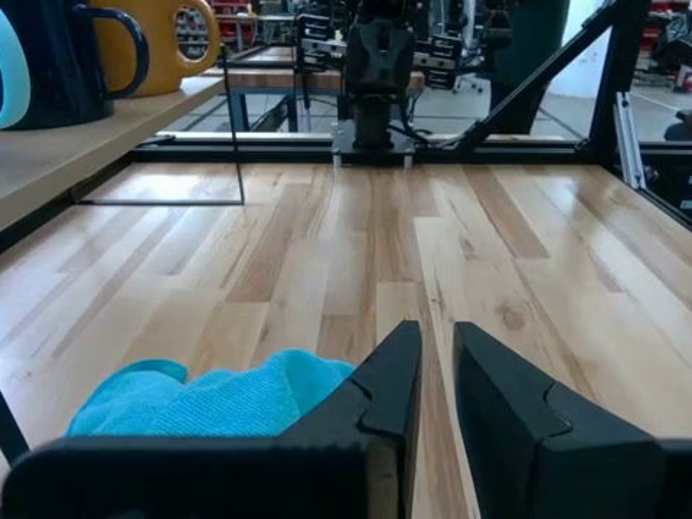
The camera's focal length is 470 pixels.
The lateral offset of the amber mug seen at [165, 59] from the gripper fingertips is 9 inches to the left.
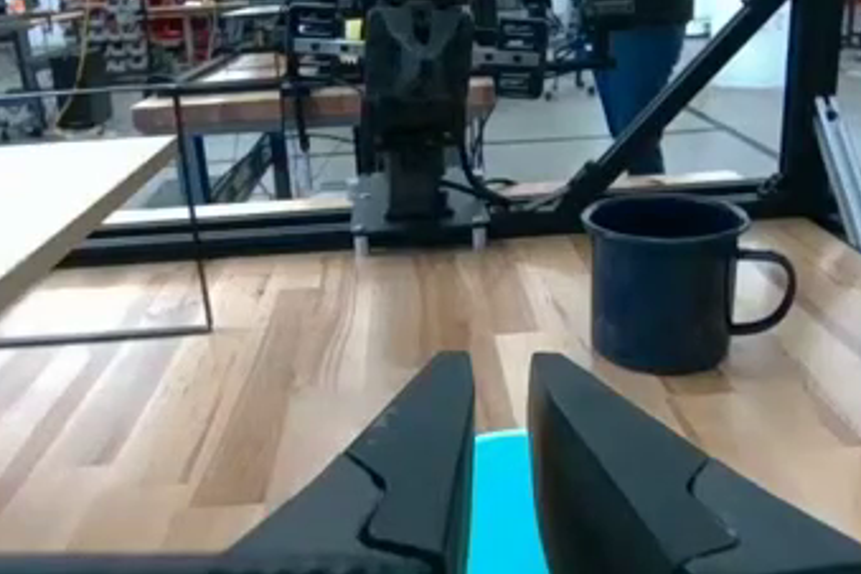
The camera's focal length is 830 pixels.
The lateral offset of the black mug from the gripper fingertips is 5 inches to the right.
